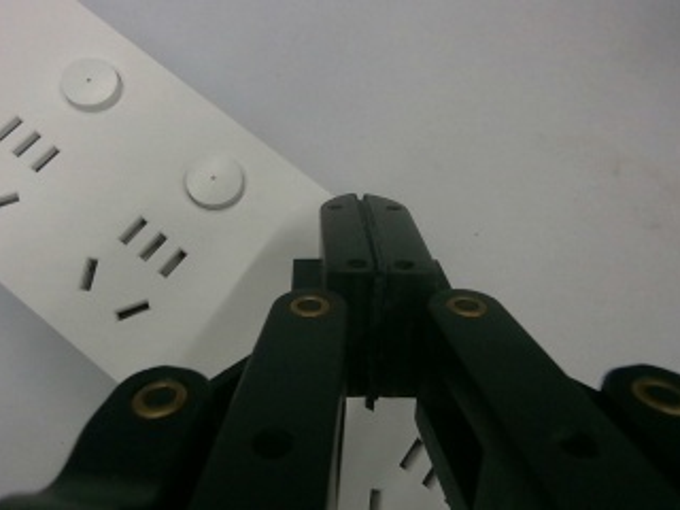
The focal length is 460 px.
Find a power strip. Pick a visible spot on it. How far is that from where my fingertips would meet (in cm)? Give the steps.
Where the fingertips would meet: pixel (368, 263), depth ≈ 11.2 cm
Power strip: pixel (120, 202), depth ≈ 11.3 cm
Forward = object depth - fingertip depth = 11.3 - 11.2 = 0.1 cm
Right of the fingertips ≈ -6.1 cm
Down from the fingertips ≈ -1.5 cm
Straight-line distance = √(forward² + right² + down²) = √(0.1² + (-6.1)² + (-1.5)²) = 6.3 cm
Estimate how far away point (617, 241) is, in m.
0.160
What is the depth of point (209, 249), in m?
0.113
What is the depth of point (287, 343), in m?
0.068
